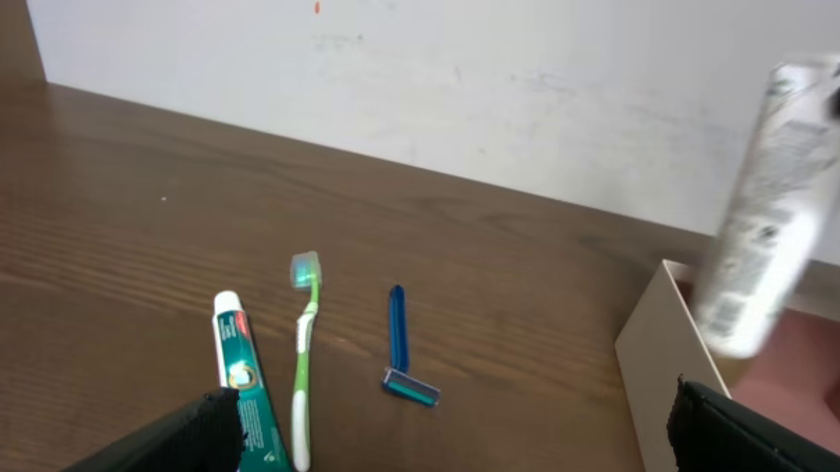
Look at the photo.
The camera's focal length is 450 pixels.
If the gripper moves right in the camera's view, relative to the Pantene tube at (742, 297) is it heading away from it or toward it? toward it
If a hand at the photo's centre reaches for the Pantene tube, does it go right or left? right
